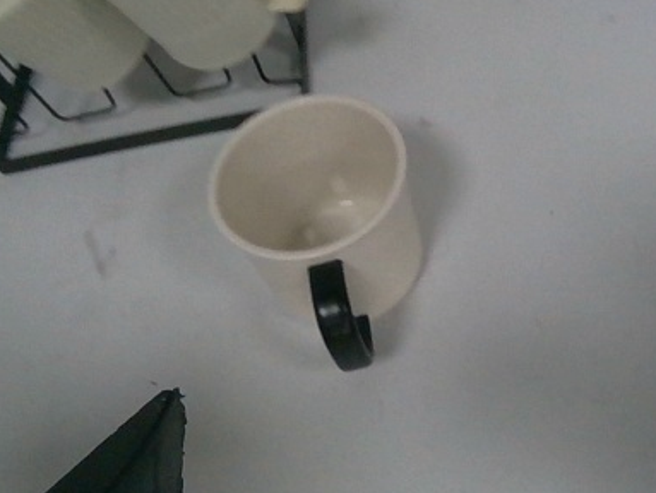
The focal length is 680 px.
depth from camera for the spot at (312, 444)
About 33.8 cm
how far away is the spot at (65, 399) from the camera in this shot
About 38.5 cm
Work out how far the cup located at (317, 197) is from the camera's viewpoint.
About 40.6 cm
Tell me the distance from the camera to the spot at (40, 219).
About 46.3 cm
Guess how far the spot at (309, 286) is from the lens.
About 32.1 cm
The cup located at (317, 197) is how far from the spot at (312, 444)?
About 14.4 cm
